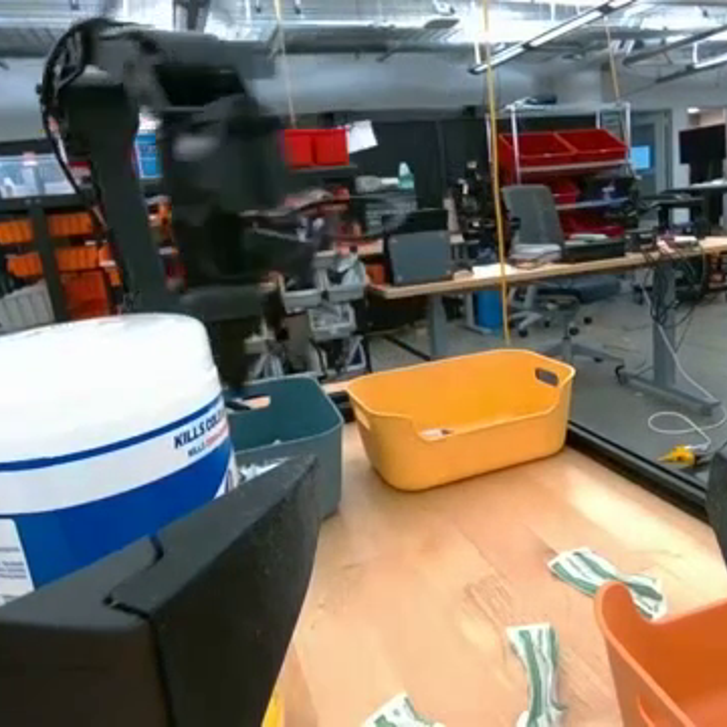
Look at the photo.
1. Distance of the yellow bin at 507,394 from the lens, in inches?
Its depth is about 27.8in.
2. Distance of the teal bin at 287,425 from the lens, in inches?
Its depth is about 26.8in.
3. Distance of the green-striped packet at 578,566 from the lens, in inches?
Its depth is about 17.3in.
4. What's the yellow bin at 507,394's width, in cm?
About 19.5cm, judging by the image.
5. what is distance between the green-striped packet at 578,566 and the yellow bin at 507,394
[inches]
It comes to 11.3in.
